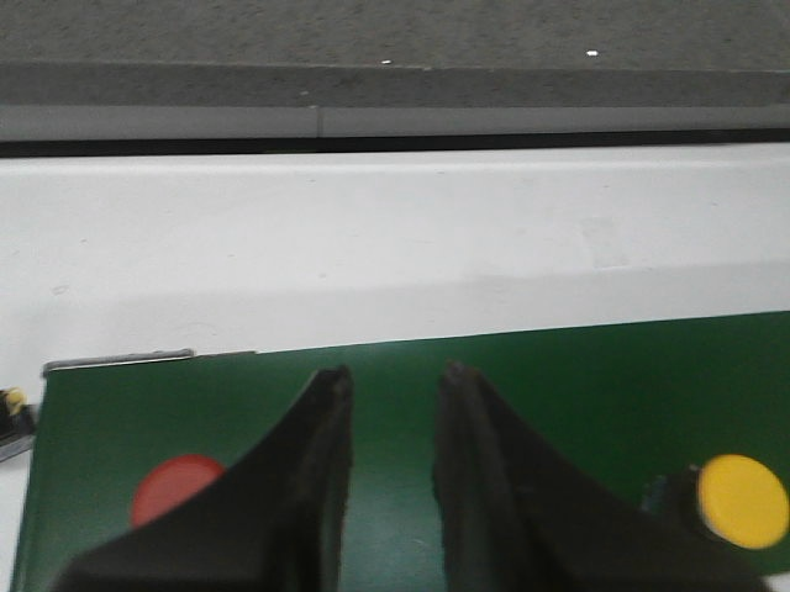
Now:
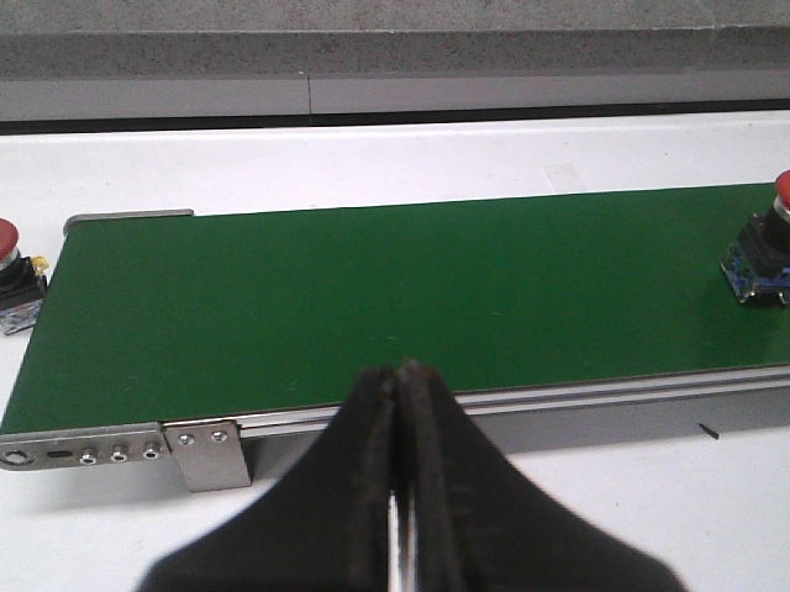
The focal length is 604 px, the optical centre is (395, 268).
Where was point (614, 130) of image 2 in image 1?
[663, 167]
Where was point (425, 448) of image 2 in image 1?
on the gripper
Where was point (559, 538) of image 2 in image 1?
on the gripper
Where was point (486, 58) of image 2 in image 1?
[533, 95]
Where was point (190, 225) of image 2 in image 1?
[198, 370]
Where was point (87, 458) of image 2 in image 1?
out of view
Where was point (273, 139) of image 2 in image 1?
[277, 173]
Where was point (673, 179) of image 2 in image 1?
[723, 243]
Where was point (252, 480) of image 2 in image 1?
out of view
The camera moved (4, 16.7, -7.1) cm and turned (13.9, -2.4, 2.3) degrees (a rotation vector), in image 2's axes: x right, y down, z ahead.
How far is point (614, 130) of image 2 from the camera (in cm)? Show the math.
Same point in image 1: (663, 167)
Lens distortion: small
Corrected for the turn = (663, 167) rotated by (-13.9, 2.4, -2.3) degrees = (689, 303)
Disparity in y = 303 - 130 = 173 px
Pixels from centre = 303 - 268 = 35 px
Depth = (focal length * move down - pixels from centre * move ahead) / disparity = (604 * 16.7 - 35 * (-7.1)) / 173 = (10086.8 - (-248.5)) / 173 = 10335.3 / 173 = 59.7 cm
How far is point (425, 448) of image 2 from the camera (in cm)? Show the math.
Same point in image 1: it moves with the camera, so can't triangulate
Estimated depth ~ 8.6 cm
